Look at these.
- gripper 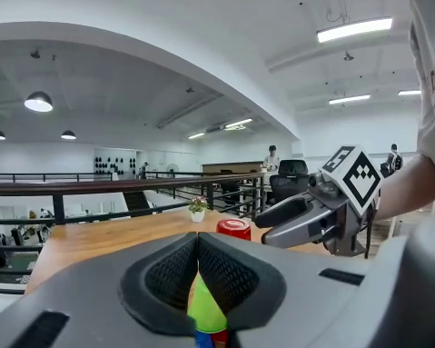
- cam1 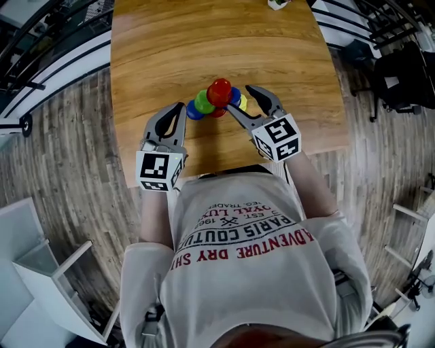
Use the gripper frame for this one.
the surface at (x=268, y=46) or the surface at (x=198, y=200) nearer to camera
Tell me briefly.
Should be the surface at (x=198, y=200).
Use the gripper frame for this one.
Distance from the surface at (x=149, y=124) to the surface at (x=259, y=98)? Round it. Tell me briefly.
About 4.7 metres, straight-line.
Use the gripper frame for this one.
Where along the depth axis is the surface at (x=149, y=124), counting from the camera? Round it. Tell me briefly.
Roughly 5.1 metres from the viewpoint.
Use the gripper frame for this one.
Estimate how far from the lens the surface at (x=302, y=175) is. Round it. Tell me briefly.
1.4 metres from the camera.
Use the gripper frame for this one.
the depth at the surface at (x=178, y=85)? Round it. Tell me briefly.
Around 3.1 metres.
